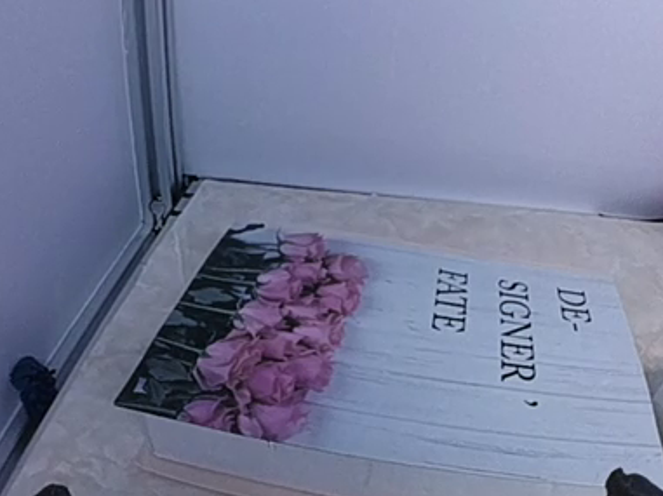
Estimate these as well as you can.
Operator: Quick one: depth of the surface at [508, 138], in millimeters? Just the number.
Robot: 467
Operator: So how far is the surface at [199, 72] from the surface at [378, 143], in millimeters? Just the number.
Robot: 156
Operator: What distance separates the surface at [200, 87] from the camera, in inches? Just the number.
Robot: 19.0
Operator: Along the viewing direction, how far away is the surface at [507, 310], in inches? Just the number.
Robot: 11.4
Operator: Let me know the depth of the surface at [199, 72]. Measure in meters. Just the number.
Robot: 0.476
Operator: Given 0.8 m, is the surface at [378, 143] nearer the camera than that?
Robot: Yep.
